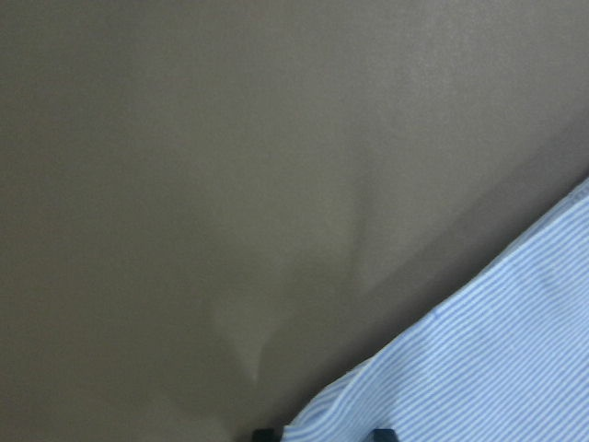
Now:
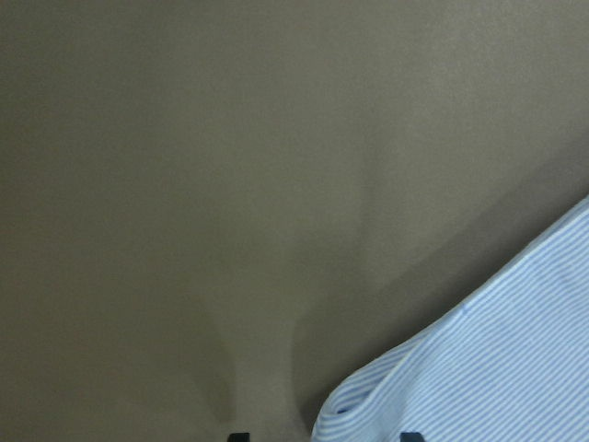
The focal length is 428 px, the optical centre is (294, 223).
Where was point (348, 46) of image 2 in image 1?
[316, 32]
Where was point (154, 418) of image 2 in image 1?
out of view
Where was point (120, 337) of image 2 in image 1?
[62, 357]
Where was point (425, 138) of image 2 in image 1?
[400, 133]
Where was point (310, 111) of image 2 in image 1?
[276, 103]
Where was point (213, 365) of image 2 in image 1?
[170, 384]
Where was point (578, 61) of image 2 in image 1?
[558, 52]
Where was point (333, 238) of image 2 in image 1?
[302, 241]
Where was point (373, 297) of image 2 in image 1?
[345, 306]
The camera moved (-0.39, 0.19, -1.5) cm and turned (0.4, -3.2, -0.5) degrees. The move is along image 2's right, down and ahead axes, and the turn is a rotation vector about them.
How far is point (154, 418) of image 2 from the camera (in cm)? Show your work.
Match in image 1: out of view, so can't triangulate
Depth by eye ≈ 16.1 cm
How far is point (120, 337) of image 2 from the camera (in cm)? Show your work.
Match in image 1: (62, 357)
Lens distortion: small
Without the rotation = (62, 357) rotated by (-0.4, 3.2, 0.5) degrees = (90, 355)
Shift in x = 90 - 120 = -30 px
Pixels from centre = 90 - 294 = -204 px
Depth = (focal length × move right - pixels from centre × move ahead) / shift = (428 × (-0.39) - (-204) × (-1.5)) / (-30) = (-166.92 - 306) / (-30) = -472.92 / (-30) = 15.8 cm
